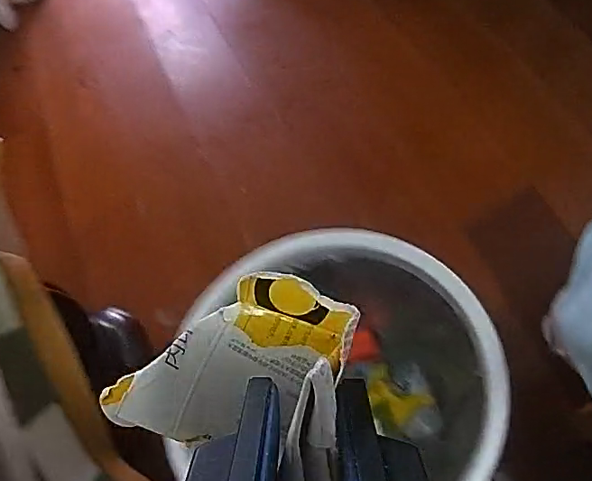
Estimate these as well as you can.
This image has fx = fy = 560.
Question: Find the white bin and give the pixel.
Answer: 476,363

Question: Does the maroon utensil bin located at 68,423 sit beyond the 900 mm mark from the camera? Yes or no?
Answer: I can't spot any maroon utensil bin.

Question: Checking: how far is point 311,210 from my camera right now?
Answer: 731 mm.

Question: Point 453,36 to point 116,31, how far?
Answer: 625 mm.

